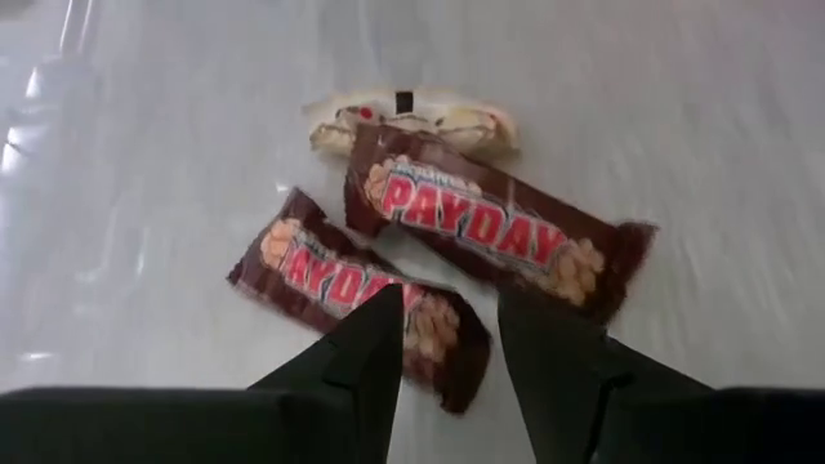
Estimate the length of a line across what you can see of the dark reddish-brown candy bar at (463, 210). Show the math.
Real span ≈ 9.7 cm
Endpoints: (350, 166), (631, 275)
Span in the image = √((631 − 350)² + (275 − 166)²) = 301 px
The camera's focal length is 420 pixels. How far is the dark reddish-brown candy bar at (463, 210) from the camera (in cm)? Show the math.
Distance from the camera = focal length × real span / span in the image = 420 × 9.7 / 301 = 13.5 cm
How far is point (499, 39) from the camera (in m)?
0.175
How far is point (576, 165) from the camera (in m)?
0.150
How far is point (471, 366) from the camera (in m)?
0.127
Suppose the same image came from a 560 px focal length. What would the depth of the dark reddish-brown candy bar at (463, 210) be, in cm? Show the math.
Distance from the camera = focal length × real span / span in the image = 560 × 9.7 / 301 = 18.0 cm
